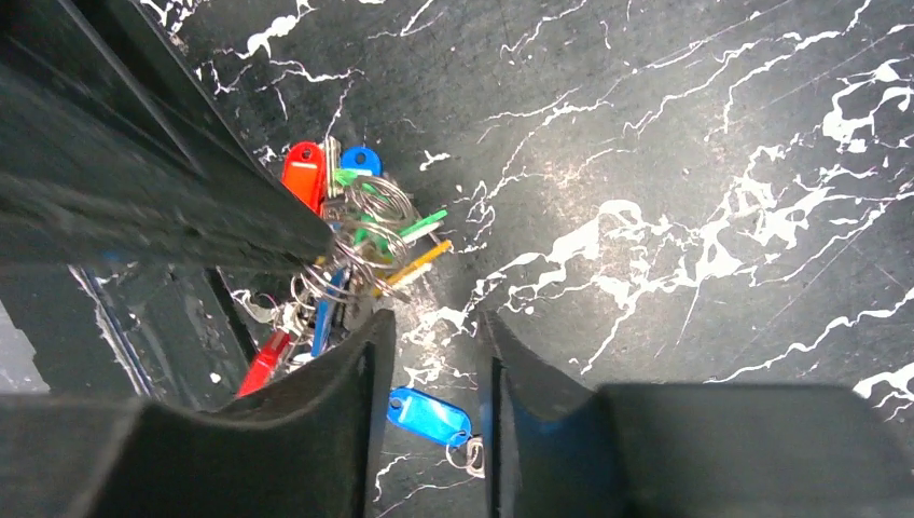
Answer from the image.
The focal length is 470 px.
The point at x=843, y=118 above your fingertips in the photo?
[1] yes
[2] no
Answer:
[1] yes
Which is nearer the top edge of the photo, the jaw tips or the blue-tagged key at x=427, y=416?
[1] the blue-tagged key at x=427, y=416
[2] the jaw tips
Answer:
[2] the jaw tips
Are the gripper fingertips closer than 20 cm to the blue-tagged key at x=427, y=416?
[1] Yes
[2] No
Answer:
[1] Yes
